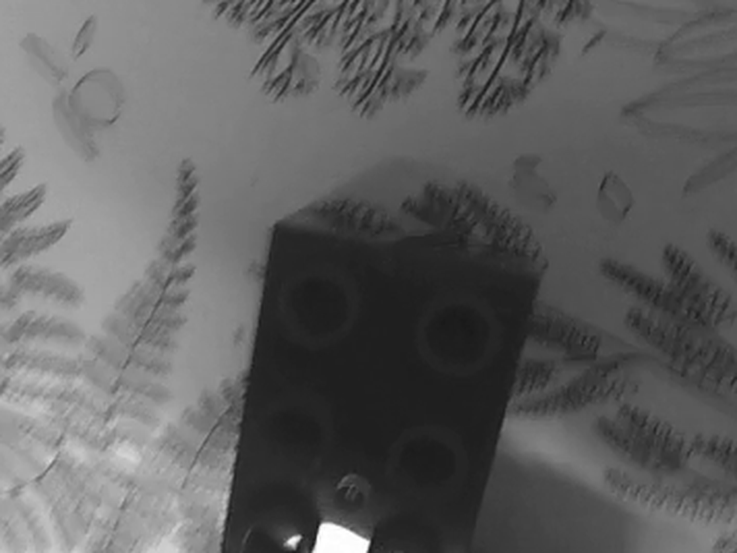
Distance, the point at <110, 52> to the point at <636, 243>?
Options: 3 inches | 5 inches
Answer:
3 inches
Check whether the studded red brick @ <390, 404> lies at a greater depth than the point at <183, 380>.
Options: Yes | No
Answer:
No
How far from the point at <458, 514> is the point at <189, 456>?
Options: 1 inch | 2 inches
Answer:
2 inches
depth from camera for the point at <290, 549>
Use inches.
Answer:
4 inches
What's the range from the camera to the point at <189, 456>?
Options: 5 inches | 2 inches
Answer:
5 inches
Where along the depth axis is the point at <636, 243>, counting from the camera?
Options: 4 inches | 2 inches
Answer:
4 inches
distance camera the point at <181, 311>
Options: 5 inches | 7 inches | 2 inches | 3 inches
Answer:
5 inches
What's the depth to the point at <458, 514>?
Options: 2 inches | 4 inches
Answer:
4 inches
